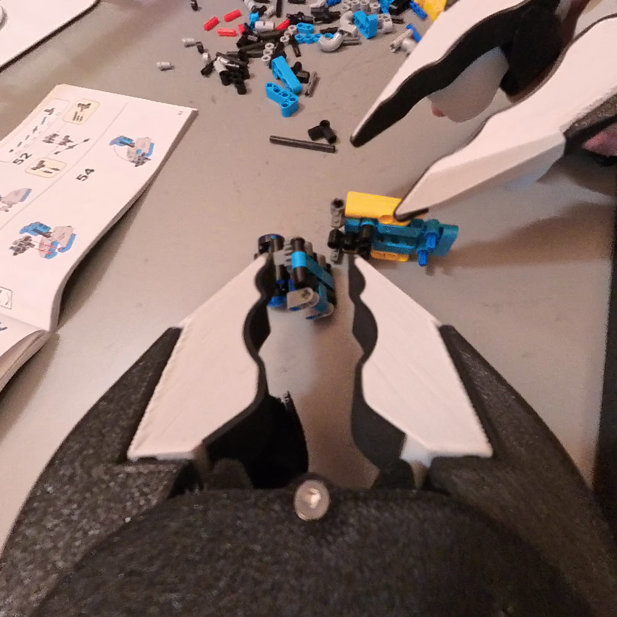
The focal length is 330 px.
Q: Does the spot at <68, 384> appear closer to the camera than the spot at <99, 128> in this picture? True or false?
A: true
Q: At what distance from the camera does the spot at <149, 596> appear? Report lengths in mm. Number only.
A: 45
Q: What distance is the spot at <85, 294> from the camera at? Report lengths in mm. Number only.
A: 193
Q: Tell me how far into the scene the spot at <76, 88> sits, measured from the camera. Report lengths in mm. Number only.
A: 259
